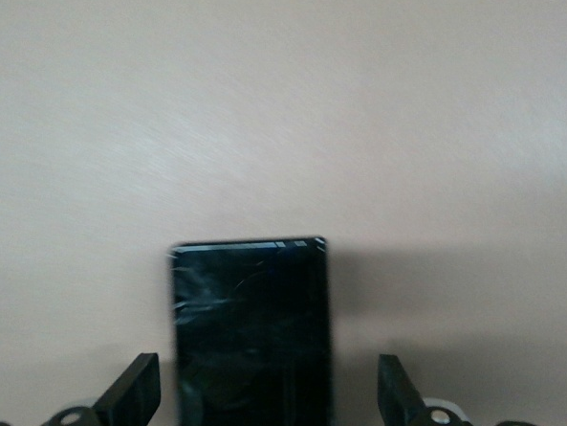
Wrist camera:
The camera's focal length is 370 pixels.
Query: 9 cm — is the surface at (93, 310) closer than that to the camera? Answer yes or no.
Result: No.
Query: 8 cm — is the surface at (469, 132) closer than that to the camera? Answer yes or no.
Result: No.
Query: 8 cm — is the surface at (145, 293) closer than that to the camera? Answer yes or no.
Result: No.
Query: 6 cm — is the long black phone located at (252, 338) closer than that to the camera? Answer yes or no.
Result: No.
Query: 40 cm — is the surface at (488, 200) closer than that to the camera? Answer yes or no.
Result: Yes.
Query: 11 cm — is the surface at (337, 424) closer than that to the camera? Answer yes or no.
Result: No.
